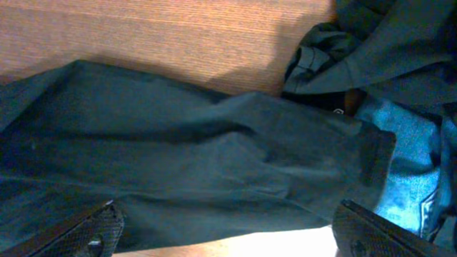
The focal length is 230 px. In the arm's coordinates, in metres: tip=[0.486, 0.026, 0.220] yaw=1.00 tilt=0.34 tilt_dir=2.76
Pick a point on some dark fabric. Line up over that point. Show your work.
Dark fabric: at (218, 166)
Where the gripper would land: (237, 141)
Offset right in the picture: about -0.025 m
Offset up in the picture: about -0.036 m
Picture right, in the arm's axes = (cos(yaw), sin(yaw)) = (cos(1.00), sin(1.00)) = (0.540, 0.841)
Picture up, in the arm's axes = (-sin(yaw), cos(yaw)) = (-0.841, 0.540)
Move = offset right * picture right + offset up * picture up = -0.025 * (0.540, 0.841) + (-0.036) * (-0.841, 0.540) = (0.017, -0.040) m
Target = tip + move = (0.486, 0.026) + (0.017, -0.040) = (0.503, -0.014) m
Length of the move = sqrt(0.017^2 + (-0.040)^2) = 0.043 m
Lined up to begin with (within 0.02 m)? 0.043 >= 0.02, so no
